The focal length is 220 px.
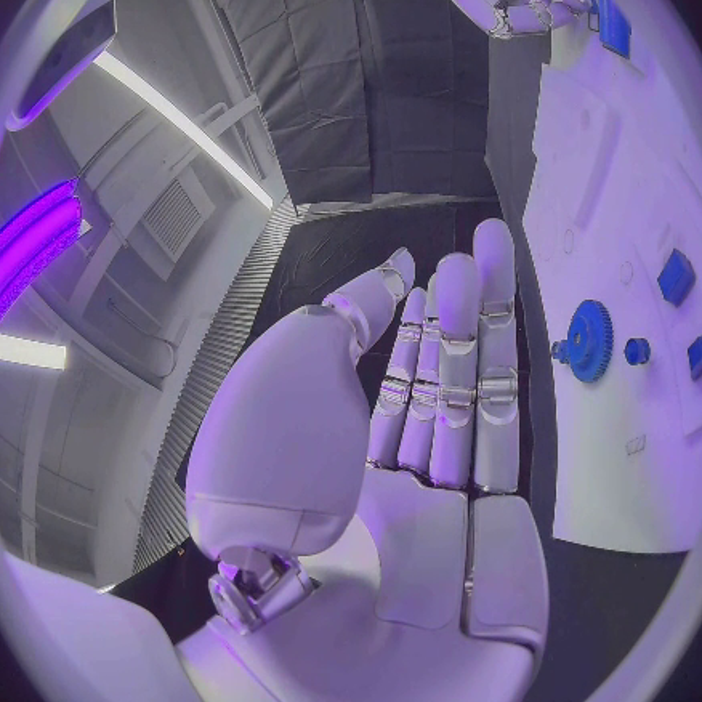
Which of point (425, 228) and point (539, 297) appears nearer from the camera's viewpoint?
point (539, 297)

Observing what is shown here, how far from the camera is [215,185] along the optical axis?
147.5cm

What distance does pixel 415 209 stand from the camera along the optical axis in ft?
3.411

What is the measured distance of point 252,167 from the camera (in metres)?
1.979

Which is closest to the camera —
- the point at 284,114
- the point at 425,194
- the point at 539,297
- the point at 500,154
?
the point at 539,297

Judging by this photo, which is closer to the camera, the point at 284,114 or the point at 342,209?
the point at 284,114

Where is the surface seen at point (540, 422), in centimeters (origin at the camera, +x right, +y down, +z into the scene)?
(22.5, 7.0, 19.5)

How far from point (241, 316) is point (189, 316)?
1.750 feet

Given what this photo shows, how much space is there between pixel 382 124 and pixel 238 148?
1881 millimetres

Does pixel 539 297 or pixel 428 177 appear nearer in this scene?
pixel 539 297

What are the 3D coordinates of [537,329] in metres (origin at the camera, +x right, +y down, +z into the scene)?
(0.246, -0.021, 0.223)

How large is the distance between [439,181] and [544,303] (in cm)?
104.5

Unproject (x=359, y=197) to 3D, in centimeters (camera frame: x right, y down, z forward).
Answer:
(5.2, -72.4, 115.9)

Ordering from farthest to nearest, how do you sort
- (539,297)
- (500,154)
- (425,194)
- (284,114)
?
1. (425,194)
2. (284,114)
3. (500,154)
4. (539,297)

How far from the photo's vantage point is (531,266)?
0.242 metres

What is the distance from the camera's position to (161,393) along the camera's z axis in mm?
1055

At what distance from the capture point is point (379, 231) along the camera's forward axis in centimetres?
104.3

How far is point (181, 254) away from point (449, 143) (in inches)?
75.48

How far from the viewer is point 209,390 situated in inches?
38.41

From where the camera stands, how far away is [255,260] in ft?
4.294

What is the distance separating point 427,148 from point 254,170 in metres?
2.075

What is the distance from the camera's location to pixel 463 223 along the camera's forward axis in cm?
90.2

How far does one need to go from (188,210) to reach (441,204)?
180.8 cm
